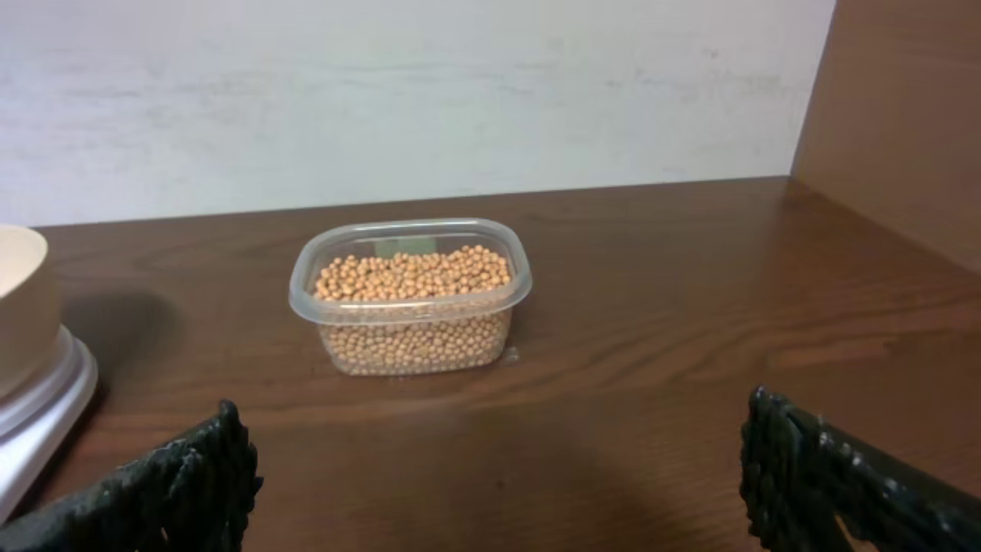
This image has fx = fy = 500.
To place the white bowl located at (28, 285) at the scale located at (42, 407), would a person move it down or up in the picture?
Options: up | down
down

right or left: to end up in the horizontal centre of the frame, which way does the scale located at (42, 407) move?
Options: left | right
right

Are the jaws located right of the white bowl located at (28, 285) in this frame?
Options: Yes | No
Yes

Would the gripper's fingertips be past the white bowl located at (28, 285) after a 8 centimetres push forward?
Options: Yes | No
No

